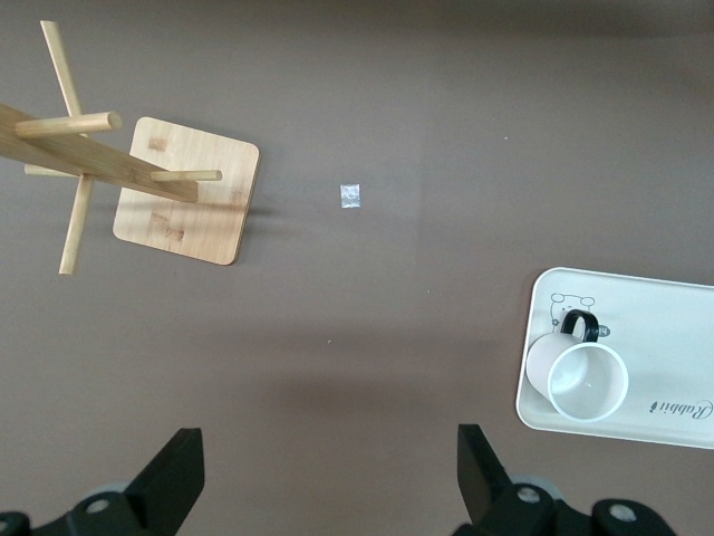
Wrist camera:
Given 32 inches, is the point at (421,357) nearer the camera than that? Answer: Yes.
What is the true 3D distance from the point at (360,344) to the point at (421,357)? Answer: Roughly 3.2 inches.
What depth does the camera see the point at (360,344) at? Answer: Roughly 22.6 inches.
